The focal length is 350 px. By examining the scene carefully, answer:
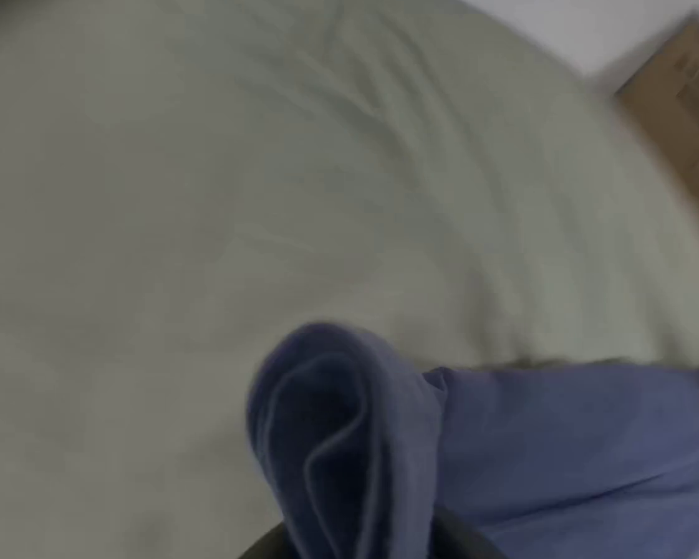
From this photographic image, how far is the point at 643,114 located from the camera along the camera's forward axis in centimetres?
79.1

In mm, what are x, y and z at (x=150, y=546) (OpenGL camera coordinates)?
(-72, -89, -87)

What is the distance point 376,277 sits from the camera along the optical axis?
0.541 ft

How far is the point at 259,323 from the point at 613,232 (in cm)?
31.8

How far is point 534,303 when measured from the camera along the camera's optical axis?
0.613ft

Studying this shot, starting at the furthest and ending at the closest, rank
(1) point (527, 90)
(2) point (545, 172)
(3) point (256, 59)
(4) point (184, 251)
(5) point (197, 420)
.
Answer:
(1) point (527, 90)
(2) point (545, 172)
(3) point (256, 59)
(4) point (184, 251)
(5) point (197, 420)

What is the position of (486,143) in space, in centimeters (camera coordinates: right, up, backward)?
(10.7, 11.3, -26.2)

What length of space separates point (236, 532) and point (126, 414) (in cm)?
5.9

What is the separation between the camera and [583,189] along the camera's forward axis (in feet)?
0.952

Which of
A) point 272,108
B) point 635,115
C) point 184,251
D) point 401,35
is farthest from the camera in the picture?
point 635,115

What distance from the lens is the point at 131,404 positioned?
0.110 m

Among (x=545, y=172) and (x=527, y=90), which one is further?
(x=527, y=90)

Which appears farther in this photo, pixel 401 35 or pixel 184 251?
pixel 401 35

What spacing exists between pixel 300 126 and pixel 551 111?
0.357 meters

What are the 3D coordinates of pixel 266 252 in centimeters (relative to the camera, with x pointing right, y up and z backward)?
(-3.7, 1.2, -15.6)

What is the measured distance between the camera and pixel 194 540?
0.305 ft

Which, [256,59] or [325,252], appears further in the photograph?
[256,59]

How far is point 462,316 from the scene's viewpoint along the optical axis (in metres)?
0.167

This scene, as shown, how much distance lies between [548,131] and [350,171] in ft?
0.912

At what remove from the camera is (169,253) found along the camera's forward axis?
0.143 m

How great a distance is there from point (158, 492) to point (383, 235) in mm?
151

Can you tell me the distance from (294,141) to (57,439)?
186 mm

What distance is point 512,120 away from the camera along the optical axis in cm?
30.9
